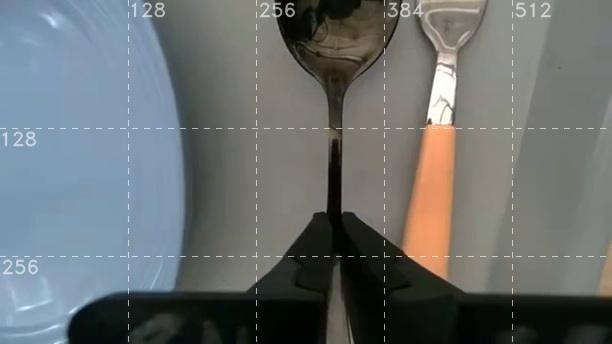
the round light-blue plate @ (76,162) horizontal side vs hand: left
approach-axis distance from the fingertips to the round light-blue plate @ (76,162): 36 millimetres
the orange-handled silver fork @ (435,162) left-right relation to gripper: right
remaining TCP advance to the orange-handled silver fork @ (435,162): 5 millimetres
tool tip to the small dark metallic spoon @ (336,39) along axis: 12 millimetres
